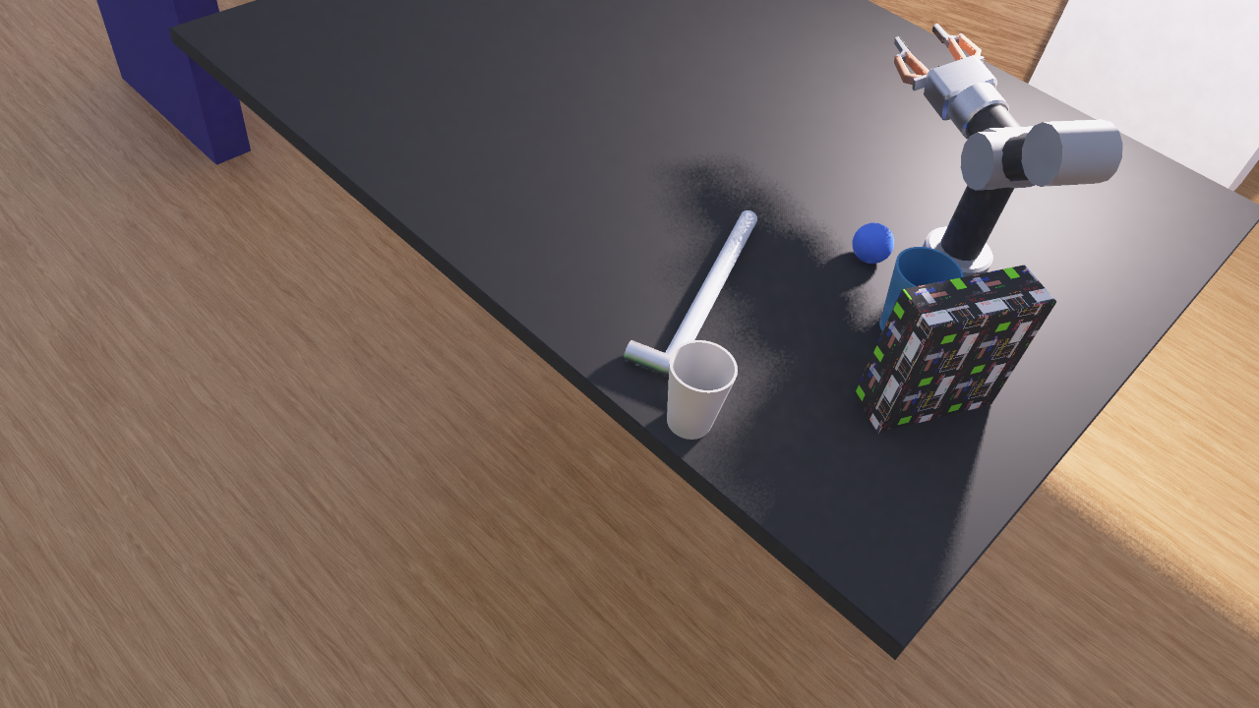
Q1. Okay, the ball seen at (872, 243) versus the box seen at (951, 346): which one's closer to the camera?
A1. box

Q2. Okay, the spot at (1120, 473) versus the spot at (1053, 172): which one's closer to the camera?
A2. spot at (1053, 172)

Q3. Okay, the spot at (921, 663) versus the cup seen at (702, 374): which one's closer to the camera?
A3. cup seen at (702, 374)

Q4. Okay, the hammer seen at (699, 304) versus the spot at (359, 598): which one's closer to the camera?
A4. hammer seen at (699, 304)

